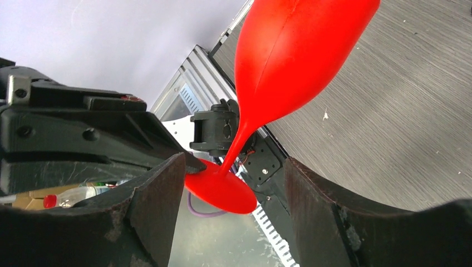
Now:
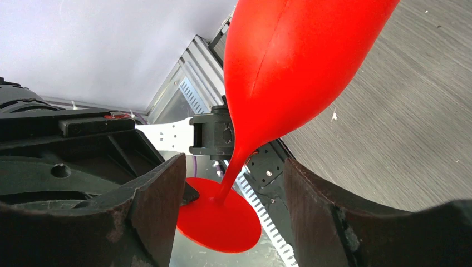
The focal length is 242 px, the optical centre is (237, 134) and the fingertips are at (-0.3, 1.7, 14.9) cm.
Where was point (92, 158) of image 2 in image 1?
[113, 131]
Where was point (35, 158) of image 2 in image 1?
[69, 121]
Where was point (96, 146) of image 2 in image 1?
[115, 121]
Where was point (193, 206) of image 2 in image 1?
[200, 176]
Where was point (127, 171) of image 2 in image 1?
[144, 144]
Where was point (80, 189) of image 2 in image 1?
[105, 153]
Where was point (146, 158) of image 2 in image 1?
[157, 136]
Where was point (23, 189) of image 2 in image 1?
[57, 148]
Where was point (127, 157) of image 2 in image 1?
[143, 132]
